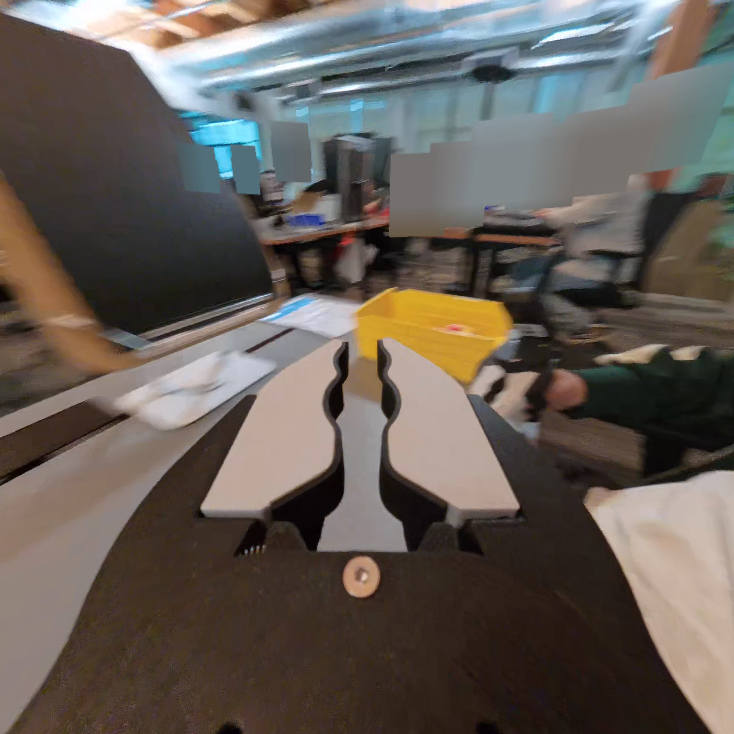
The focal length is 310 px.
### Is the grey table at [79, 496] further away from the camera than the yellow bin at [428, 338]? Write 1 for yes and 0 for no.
0

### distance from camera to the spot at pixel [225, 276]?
I'd say 49.2cm.

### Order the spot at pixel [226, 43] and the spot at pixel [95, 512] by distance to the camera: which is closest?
The spot at pixel [95, 512] is in front.

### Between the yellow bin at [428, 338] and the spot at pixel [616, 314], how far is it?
About 338.3cm, straight-line.

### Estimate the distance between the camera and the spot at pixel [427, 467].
It's 7.3cm away.

